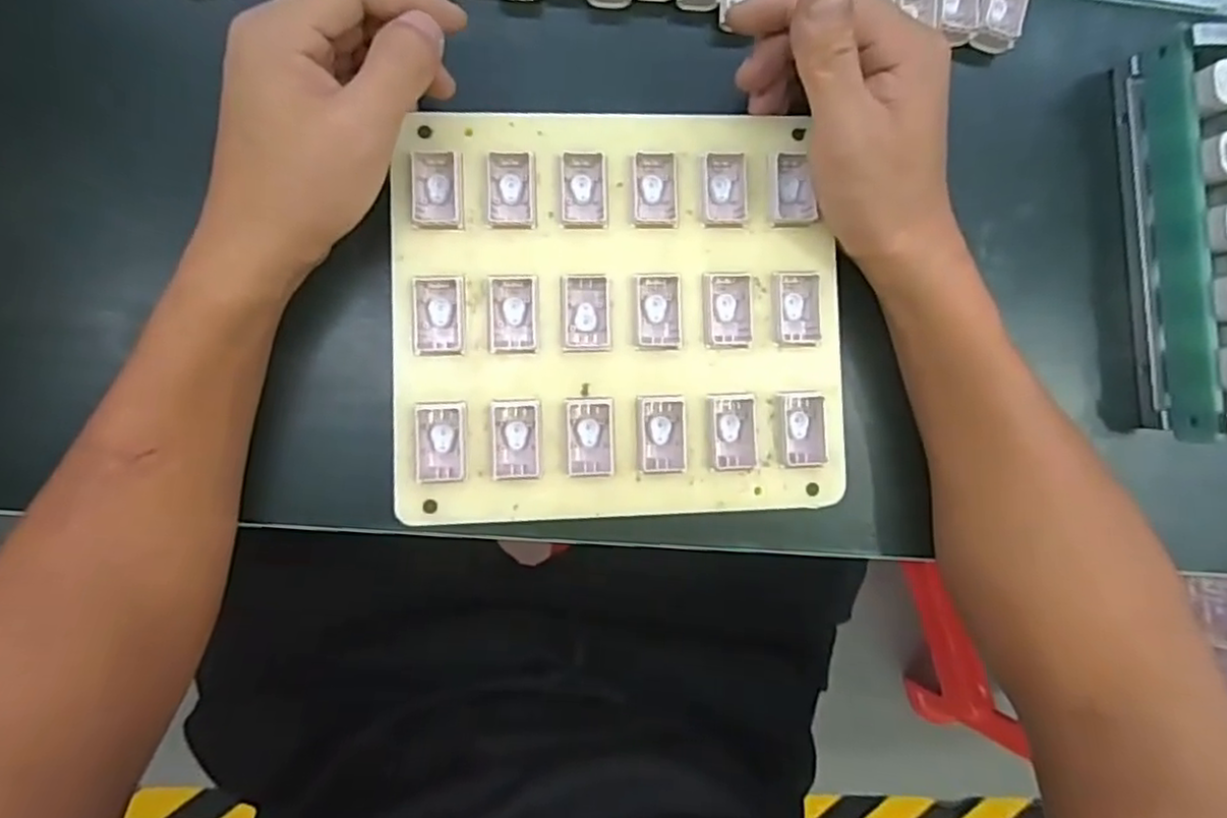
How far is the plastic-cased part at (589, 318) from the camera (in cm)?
30.7
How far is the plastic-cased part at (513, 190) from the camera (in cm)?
30.6
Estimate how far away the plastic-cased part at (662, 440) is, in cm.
30.8
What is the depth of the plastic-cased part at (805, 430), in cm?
31.4
